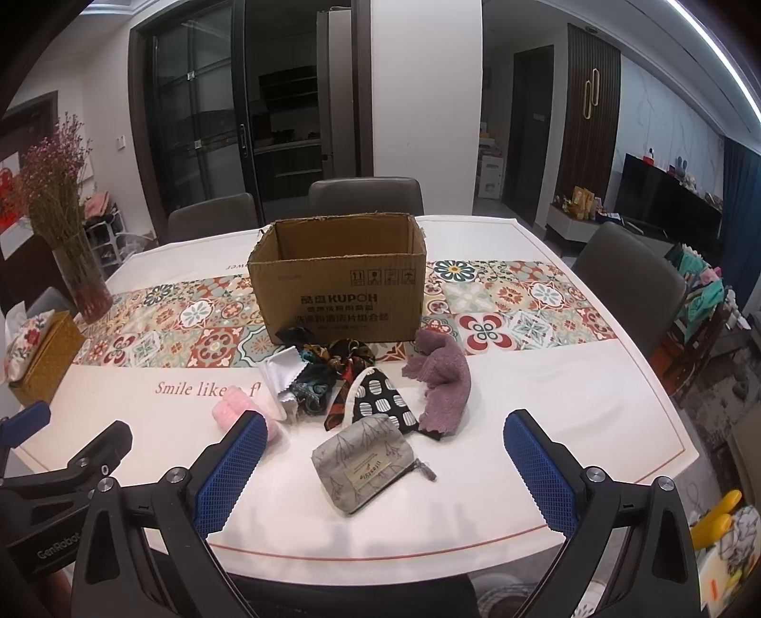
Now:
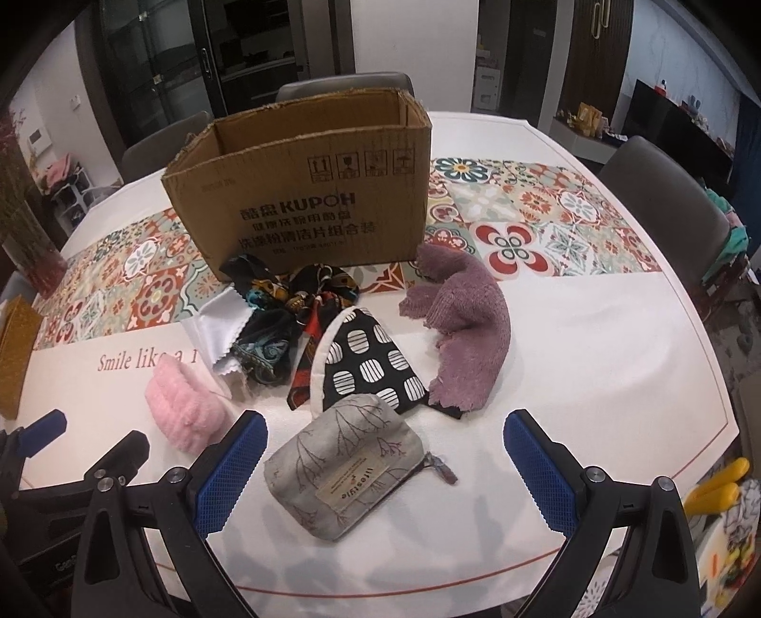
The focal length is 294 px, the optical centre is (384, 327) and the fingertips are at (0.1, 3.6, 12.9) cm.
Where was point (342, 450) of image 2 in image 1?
[364, 443]
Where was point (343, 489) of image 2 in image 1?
[361, 472]
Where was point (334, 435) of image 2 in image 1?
[360, 431]
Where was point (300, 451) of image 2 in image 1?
[339, 440]
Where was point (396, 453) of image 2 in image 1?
[396, 455]
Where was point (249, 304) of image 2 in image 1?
[302, 359]
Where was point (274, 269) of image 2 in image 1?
[319, 339]
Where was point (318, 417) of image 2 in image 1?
[349, 425]
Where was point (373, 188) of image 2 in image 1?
[388, 292]
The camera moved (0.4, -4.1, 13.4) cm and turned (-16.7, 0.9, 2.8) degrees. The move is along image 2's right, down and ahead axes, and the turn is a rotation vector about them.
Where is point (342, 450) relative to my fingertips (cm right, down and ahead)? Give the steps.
In image 1: (364, 443)
Lens distortion: small
Corrected for the turn = (364, 443) rotated by (16.7, -0.9, -2.8) degrees = (364, 353)
Parallax in y = 353 - 450 = -97 px
Pixels from centre = 353 - 327 = 26 px
Depth = (focal length * move down - pixels from centre * move ahead) / parallax = (294 * (-4.1) - 26 * 13.4) / (-97) = (-1205.4 - 348.4) / (-97) = -1553.8 / (-97) = 16.0 cm
Right of the camera ≈ -2.5 cm
Down from the camera ≈ 7.2 cm
Offset = (right, down, depth) - fingertips = (-2.5, 7.2, 16.0) - (0.1, 3.6, 12.9) = (-2.6, 3.6, 3.1) cm
Would closing now pinch that exact spot? no
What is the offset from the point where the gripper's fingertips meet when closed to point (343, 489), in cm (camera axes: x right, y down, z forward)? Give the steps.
In image 1: (361, 472)
Lens distortion: large, but it has little effect on this depth
Corrected for the turn = (361, 472) rotated by (16.7, -0.9, -2.8) degrees = (363, 378)
Parallax in y = 378 - 489 = -111 px
Pixels from centre = 378 - 327 = 51 px
Depth = (focal length * move down - pixels from centre * move ahead) / parallax = (294 * (-4.1) - 51 * 13.4) / (-111) = (-1205.4 - 683.4) / (-111) = -1888.8 / (-111) = 17.0 cm
Right of the camera ≈ -2.7 cm
Down from the camera ≈ 10.6 cm
Offset = (right, down, depth) - fingertips = (-2.7, 10.6, 17.0) - (0.1, 3.6, 12.9) = (-2.8, 7.0, 4.1) cm
Would closing now pinch that exact spot? no
